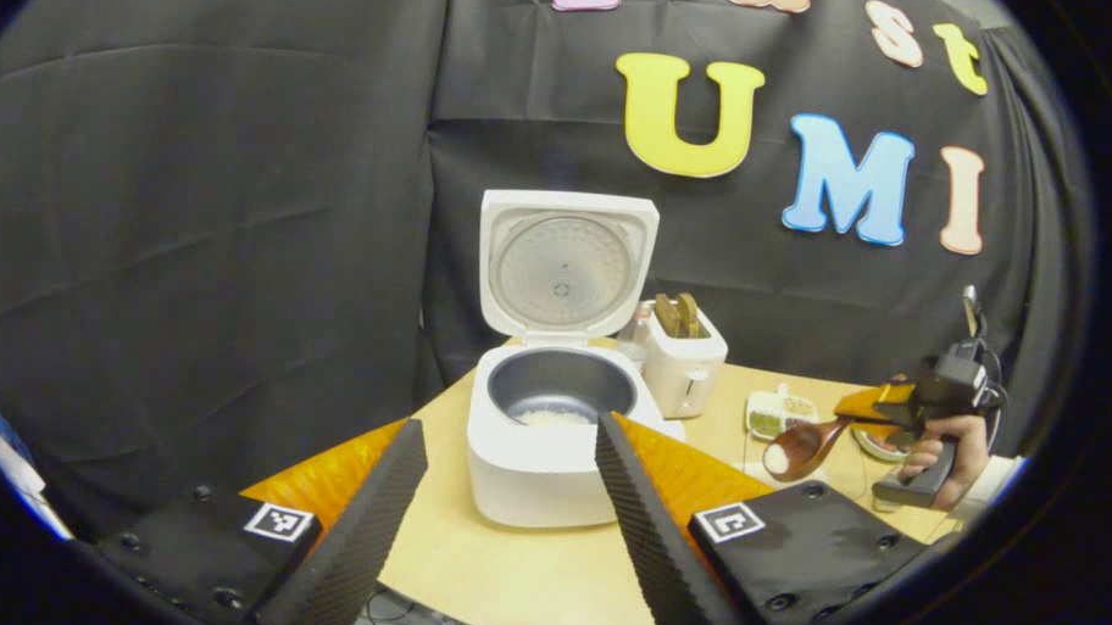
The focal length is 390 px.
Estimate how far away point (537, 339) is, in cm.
63.3
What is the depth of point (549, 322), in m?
0.633
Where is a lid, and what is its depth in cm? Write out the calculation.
Position in the image: (566, 246)
Endpoints: (479, 263), (647, 271)
Apparent size = sqrt((647 - 479)^2 + (271 - 263)^2) = 168 px
Physical size ≈ 25.8 cm
Distance = focal length * physical size / apparent size = 390 * 25.8 / 168 = 59.9 cm
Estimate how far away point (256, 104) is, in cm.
60.7
